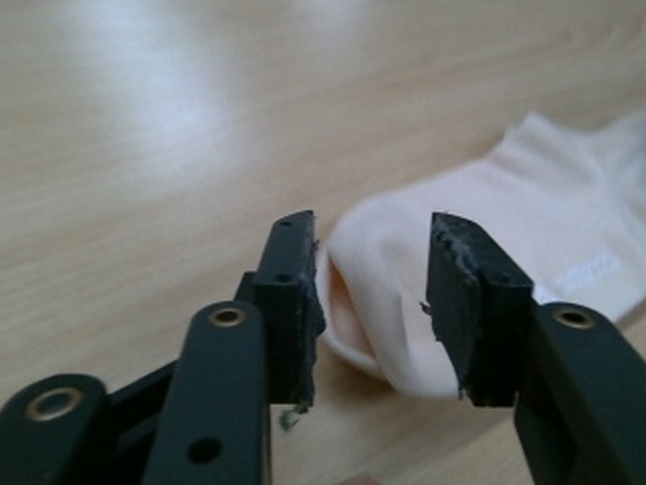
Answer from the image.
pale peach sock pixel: x=548, y=259
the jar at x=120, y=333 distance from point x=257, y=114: not visible
